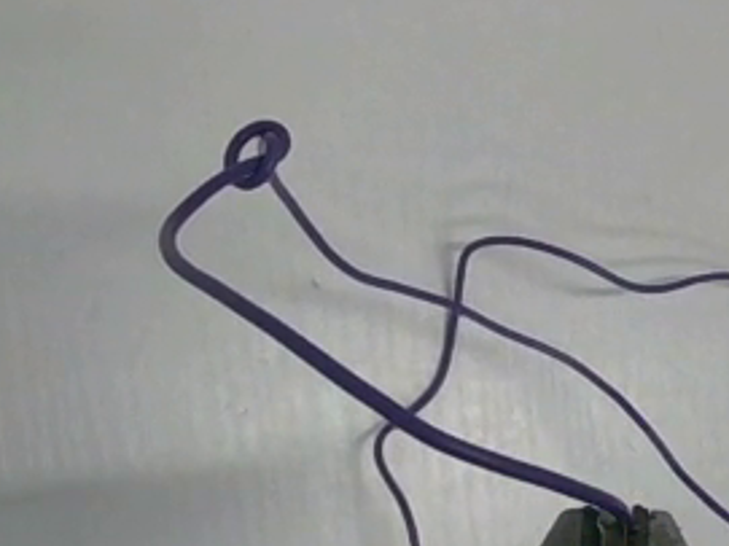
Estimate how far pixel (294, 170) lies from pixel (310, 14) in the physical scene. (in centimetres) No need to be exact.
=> 3cm
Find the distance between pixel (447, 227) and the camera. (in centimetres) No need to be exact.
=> 26cm
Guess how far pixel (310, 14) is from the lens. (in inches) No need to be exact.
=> 10in
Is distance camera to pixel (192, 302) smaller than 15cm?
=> no
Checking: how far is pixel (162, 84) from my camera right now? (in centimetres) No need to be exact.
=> 25cm
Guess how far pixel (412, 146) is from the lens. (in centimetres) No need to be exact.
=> 26cm
